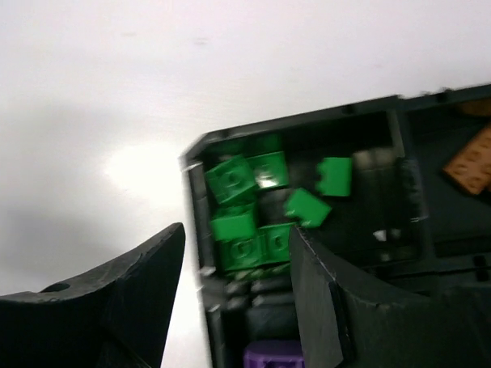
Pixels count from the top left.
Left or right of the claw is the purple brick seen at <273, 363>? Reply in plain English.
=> right
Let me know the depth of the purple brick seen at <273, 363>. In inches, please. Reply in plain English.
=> Roughly 9.8 inches.
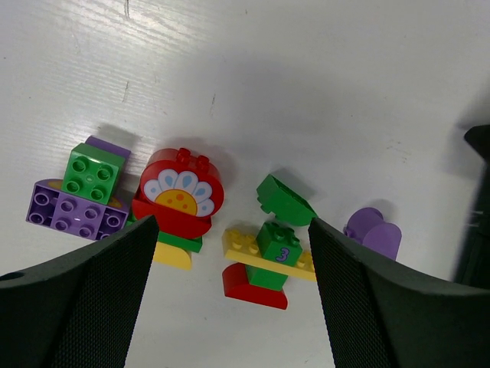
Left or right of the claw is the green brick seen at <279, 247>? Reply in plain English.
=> right
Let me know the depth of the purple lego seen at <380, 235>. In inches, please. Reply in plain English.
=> Roughly 10.5 inches.
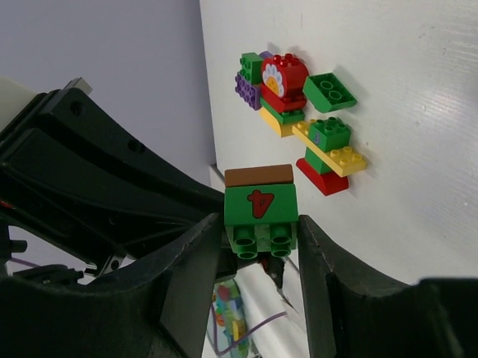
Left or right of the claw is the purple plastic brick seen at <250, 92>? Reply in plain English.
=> left
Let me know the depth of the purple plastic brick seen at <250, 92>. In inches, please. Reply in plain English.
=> Roughly 17.3 inches.
